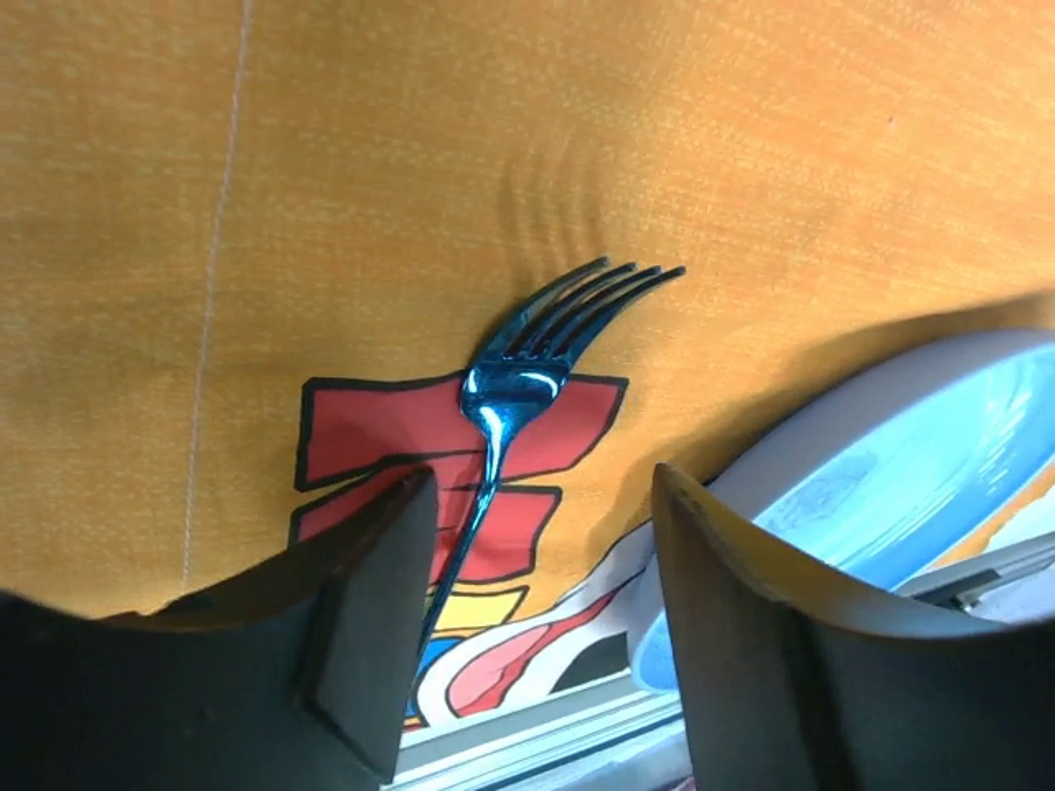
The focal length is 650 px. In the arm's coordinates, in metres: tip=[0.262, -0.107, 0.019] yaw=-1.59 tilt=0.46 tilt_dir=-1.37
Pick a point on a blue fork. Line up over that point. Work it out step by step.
Blue fork: pixel (531, 351)
Where the gripper would land: (527, 459)
Gap right in the image ≈ 0.000 m
Gap up in the image ≈ 0.035 m
Image right, in the arm's axes = (cos(yaw), sin(yaw)) = (cos(-1.59), sin(-1.59)) = (-0.019, -1.000)
Image up, in the arm's axes = (-sin(yaw), cos(yaw)) = (1.000, -0.019)
Move = gap right · image right + gap up · image up = 0.000 · (-0.019, -1.000) + 0.035 · (1.000, -0.019) = (0.035, -0.001) m
Goal = tip + move = (0.262, -0.107) + (0.035, -0.001) = (0.297, -0.108) m
Length of the move = √(0.035² + (-0.001)²) = 0.035 m
Lined up already (within 0.02 m)? 0.035 ≥ 0.02, so no
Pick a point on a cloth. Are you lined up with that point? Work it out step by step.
Cloth: pixel (493, 132)
Where the gripper would land: (527, 459)
Gap right in the image ≈ -0.005 m
Gap up in the image ≈ 0.080 m
Image right, in the arm's axes = (cos(yaw), sin(yaw)) = (cos(-1.59), sin(-1.59)) = (-0.019, -1.000)
Image up, in the arm's axes = (-sin(yaw), cos(yaw)) = (1.000, -0.019)
Move = gap right · image right + gap up · image up = -0.005 · (-0.019, -1.000) + 0.080 · (1.000, -0.019) = (0.080, 0.003) m
Goal = tip + move = (0.262, -0.107) + (0.080, 0.003) = (0.342, -0.104) m
Length of the move = √(0.080² + 0.003²) = 0.080 m
Lined up (within 0.02 m)? 0.080 ≥ 0.02, so no
